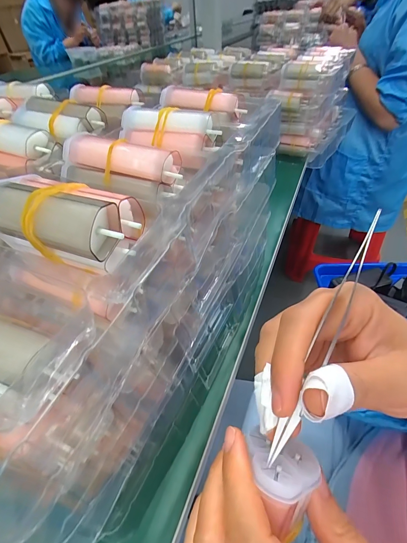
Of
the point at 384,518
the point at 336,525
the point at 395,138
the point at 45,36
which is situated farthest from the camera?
the point at 45,36

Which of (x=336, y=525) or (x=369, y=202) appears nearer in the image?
(x=336, y=525)

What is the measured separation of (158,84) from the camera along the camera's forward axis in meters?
0.558

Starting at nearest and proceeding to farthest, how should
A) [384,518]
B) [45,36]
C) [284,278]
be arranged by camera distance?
[384,518]
[284,278]
[45,36]

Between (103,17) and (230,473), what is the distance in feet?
7.051

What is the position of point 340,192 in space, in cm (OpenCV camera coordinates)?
(44.8, -25.8, 93.9)

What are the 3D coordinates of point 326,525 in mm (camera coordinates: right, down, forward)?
(57, 117, 132)

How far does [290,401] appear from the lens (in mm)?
122

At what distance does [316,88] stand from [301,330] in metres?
0.484

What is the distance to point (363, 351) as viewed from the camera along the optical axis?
0.146 m

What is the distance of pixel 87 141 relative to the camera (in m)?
0.165

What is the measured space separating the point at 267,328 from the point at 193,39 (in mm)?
2325

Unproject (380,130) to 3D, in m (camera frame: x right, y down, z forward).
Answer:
(0.525, -0.419, 0.851)

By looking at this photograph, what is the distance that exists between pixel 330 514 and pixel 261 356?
77 millimetres

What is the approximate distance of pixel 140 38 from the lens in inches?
65.07

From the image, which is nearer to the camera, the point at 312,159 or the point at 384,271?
the point at 312,159

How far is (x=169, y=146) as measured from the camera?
0.606 ft

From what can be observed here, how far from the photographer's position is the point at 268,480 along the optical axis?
124mm

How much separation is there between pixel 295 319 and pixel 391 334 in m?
0.053

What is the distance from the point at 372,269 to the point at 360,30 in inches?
39.08

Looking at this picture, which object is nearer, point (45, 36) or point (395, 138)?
point (395, 138)

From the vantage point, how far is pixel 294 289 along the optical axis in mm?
1195

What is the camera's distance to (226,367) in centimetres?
25.2
